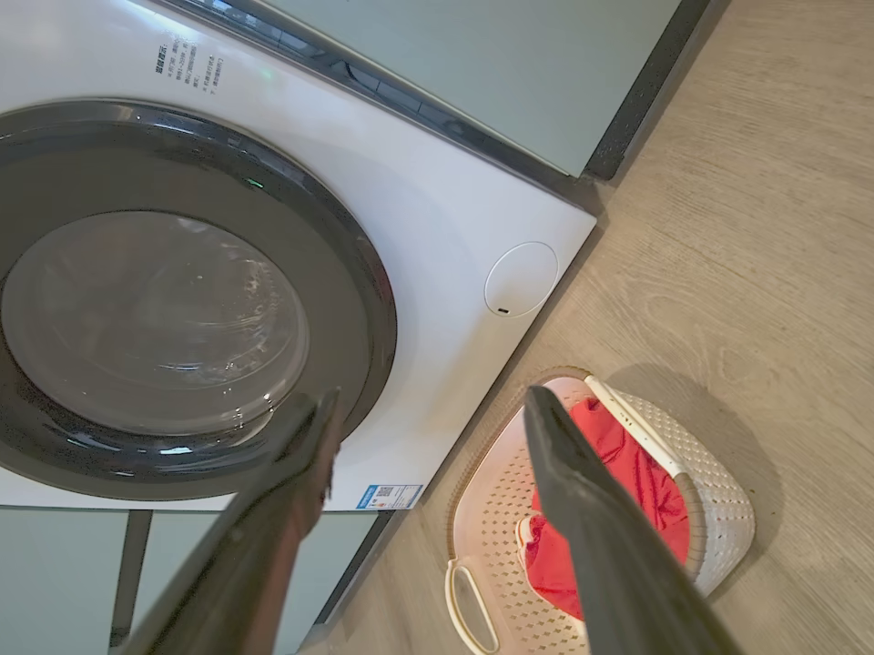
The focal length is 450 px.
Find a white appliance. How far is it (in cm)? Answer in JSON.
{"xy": [165, 233], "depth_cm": 44.4}
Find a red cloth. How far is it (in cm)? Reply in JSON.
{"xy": [635, 469], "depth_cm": 43.1}
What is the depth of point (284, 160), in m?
0.40
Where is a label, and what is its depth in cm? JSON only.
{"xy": [388, 497], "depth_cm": 78.0}
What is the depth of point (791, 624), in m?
0.35
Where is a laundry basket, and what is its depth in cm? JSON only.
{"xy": [533, 629], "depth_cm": 47.8}
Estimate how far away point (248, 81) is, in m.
0.39
